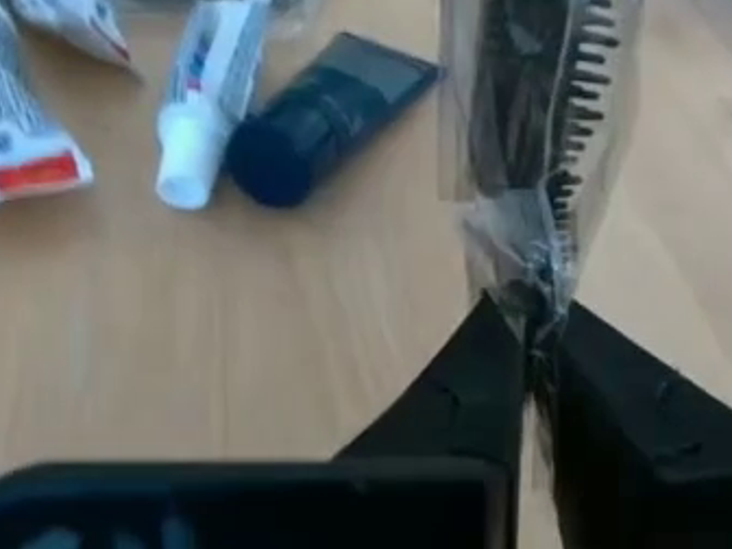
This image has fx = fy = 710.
the dark tube at pixel (323, 116) aperture needed (centimetres): 3.0
measured depth of the dark tube at pixel (323, 116) (centimetres): 21.7
